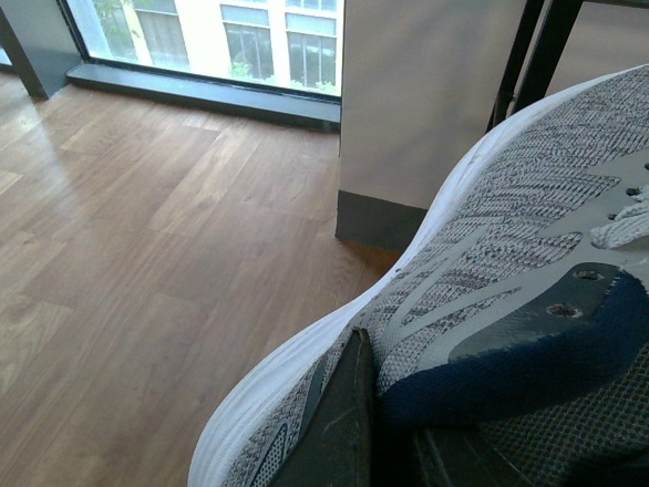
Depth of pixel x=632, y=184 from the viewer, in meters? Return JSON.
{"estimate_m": 0.108}
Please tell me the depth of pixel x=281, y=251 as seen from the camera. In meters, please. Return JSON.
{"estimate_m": 0.878}
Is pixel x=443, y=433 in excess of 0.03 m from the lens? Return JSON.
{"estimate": true}
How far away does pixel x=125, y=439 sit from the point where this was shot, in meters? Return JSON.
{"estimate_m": 0.626}
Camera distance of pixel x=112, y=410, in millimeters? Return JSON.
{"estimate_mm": 654}
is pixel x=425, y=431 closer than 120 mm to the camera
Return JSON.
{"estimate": true}
